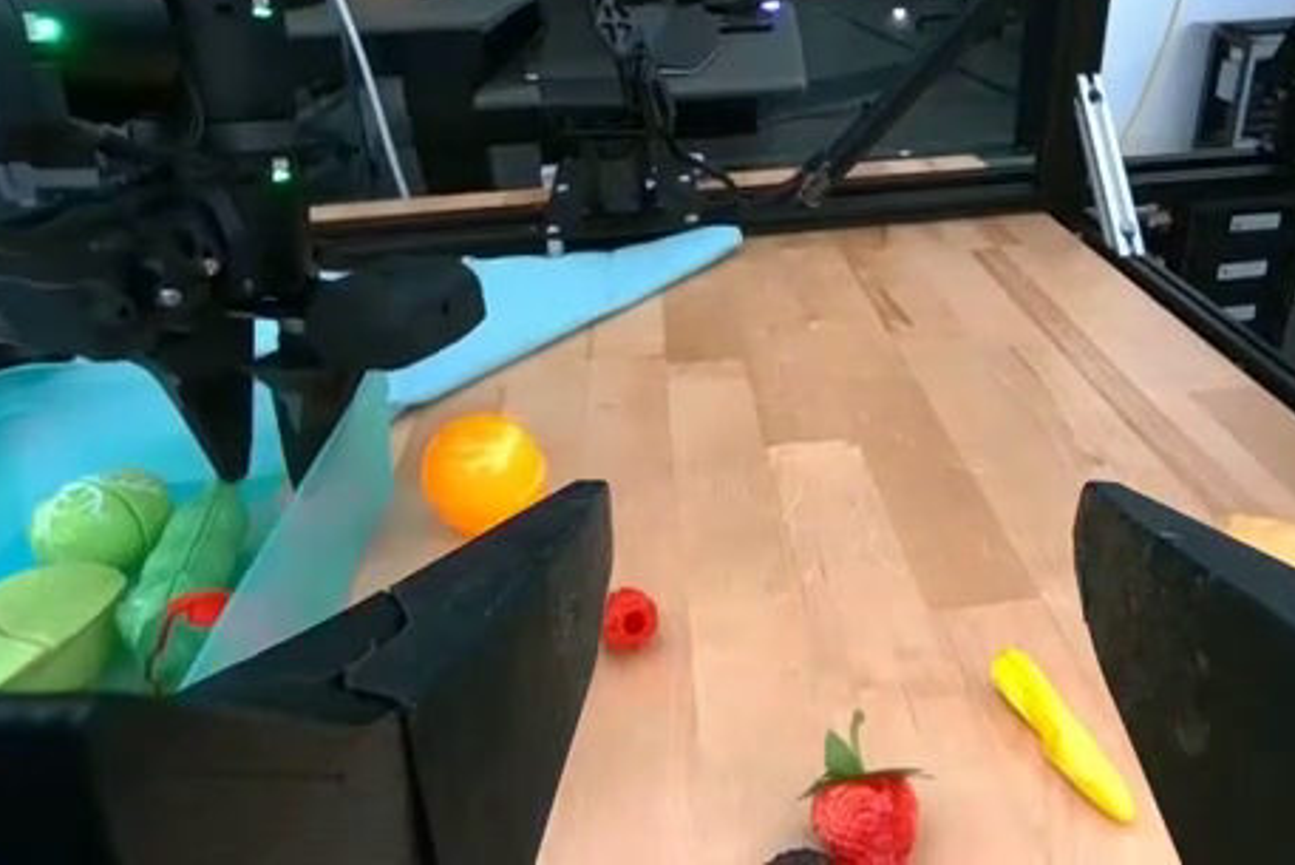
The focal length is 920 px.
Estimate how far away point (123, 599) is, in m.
0.347
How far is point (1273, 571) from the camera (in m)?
0.080
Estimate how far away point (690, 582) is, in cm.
38.8
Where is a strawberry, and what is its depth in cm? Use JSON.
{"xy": [865, 806], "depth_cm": 26.4}
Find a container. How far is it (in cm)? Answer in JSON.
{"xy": [49, 423], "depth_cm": 43.7}
